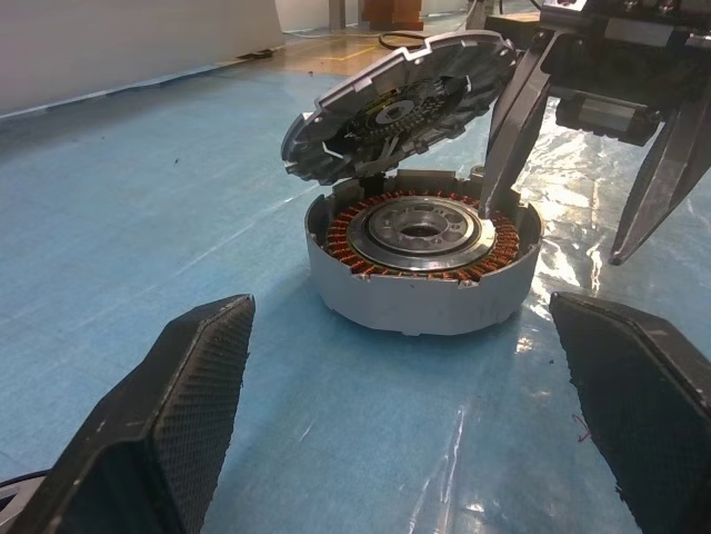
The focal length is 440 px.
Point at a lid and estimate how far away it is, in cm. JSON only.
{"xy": [413, 100], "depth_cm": 15.4}
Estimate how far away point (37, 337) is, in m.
0.179
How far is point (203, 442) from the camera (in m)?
0.072
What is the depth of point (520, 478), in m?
0.124
